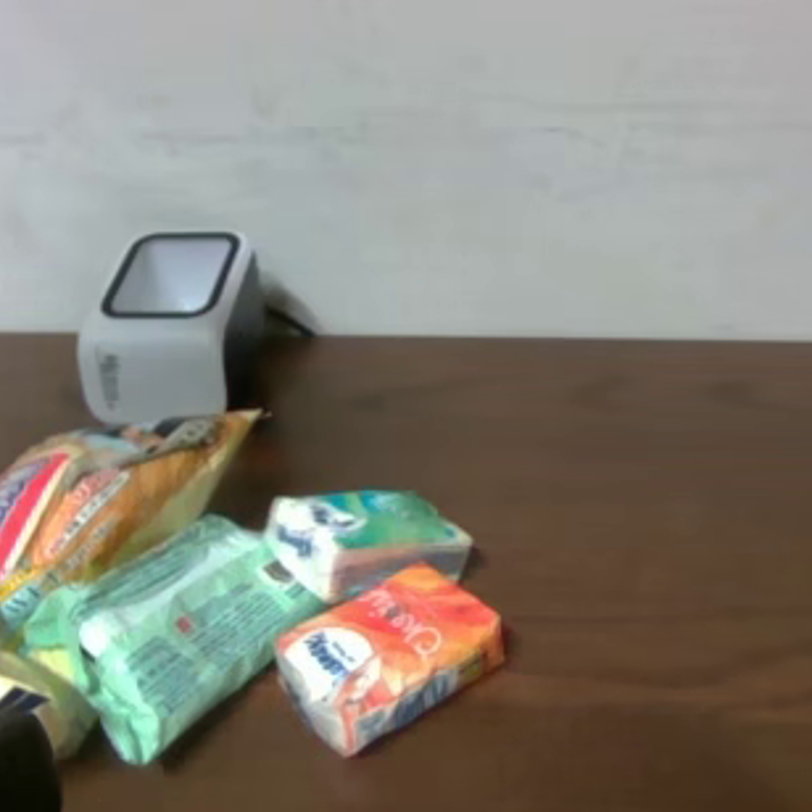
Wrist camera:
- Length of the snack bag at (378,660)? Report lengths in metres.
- ~0.076 m
